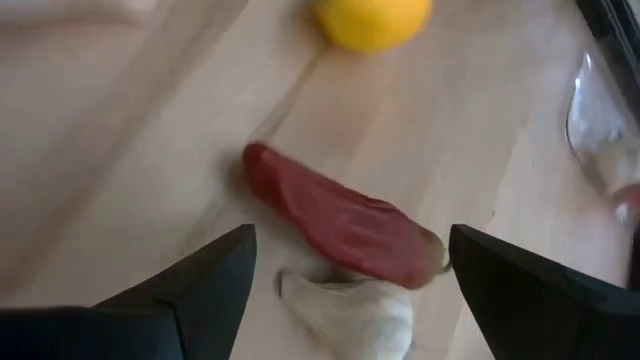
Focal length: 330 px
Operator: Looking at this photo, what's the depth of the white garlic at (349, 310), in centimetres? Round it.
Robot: 15 centimetres
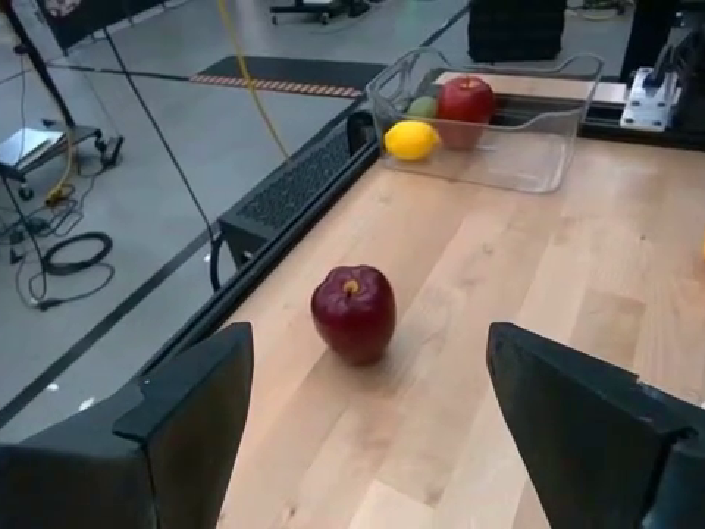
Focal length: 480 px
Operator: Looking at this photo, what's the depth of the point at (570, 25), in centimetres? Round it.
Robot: 331 centimetres
